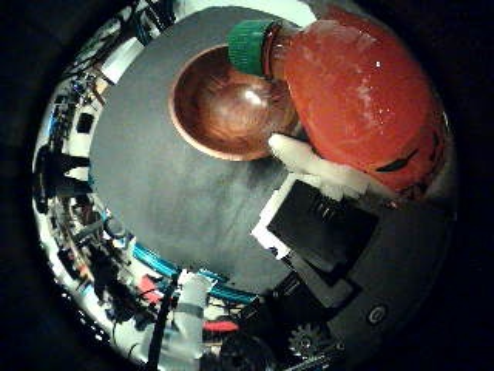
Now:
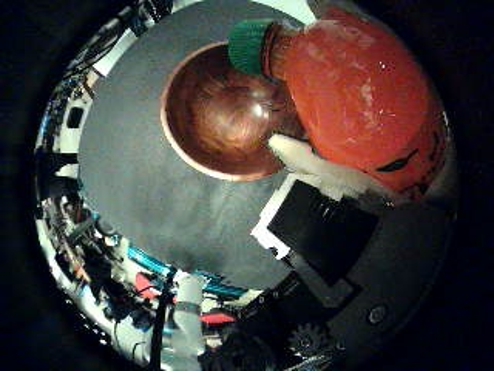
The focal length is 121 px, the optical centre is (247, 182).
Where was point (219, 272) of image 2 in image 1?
[223, 273]
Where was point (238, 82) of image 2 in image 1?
[239, 79]
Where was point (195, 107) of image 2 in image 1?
[200, 103]
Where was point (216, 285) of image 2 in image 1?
[222, 289]
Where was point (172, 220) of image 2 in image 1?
[177, 216]
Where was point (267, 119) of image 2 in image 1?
[267, 111]
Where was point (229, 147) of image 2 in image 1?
[232, 137]
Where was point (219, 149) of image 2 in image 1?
[222, 139]
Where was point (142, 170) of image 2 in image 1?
[151, 167]
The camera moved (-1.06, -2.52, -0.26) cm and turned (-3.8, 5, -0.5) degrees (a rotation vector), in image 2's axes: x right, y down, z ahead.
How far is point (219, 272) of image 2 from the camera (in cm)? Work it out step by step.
In image 1: (223, 273)
Lens distortion: too large to triangulate
Depth by eye ≈ 28.5 cm
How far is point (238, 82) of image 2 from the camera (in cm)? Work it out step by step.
In image 1: (239, 79)
Lens distortion: too large to triangulate
Depth by eye ≈ 13.9 cm
